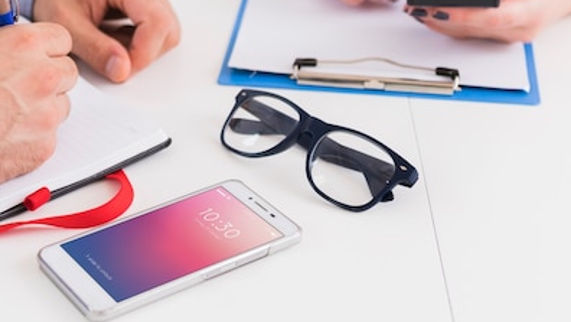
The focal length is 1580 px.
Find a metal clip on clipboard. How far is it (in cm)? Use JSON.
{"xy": [375, 81], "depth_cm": 108.4}
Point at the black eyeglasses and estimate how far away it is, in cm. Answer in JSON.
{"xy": [325, 146], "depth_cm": 100.9}
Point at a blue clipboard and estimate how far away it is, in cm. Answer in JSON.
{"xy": [293, 84], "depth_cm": 109.4}
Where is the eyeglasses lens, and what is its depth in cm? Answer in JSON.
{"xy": [351, 168], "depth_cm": 99.6}
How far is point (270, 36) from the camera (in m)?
1.15
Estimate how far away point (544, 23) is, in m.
1.13
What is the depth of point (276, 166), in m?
1.00
